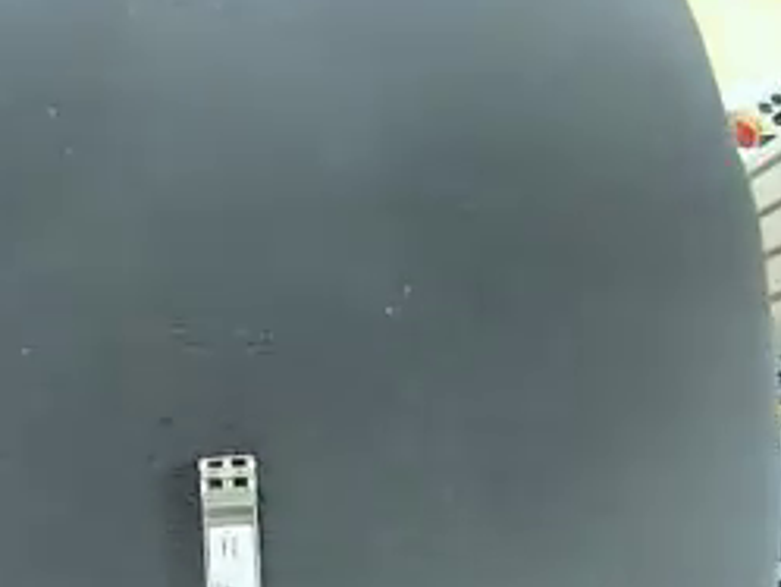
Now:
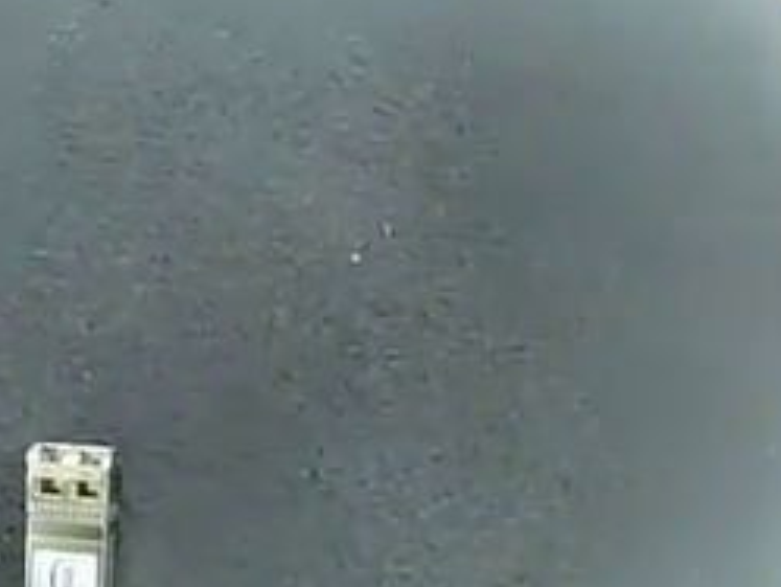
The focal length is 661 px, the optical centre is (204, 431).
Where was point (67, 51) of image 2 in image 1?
[169, 183]
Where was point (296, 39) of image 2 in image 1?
[327, 158]
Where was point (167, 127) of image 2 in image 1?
[251, 234]
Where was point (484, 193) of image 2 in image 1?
[469, 251]
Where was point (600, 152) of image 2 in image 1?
[549, 204]
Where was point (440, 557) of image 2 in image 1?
[474, 502]
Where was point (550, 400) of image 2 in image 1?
[533, 387]
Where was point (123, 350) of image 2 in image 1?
[247, 390]
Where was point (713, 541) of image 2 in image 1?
[674, 470]
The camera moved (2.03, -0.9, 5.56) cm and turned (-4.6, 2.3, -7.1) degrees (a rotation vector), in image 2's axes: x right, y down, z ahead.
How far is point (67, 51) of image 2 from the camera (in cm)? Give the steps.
In image 1: (169, 183)
Lens distortion: too large to triangulate
Depth by eye ≈ 11.4 cm
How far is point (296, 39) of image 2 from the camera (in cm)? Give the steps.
In image 1: (327, 158)
Lens distortion: too large to triangulate
Depth by eye ≈ 11.5 cm
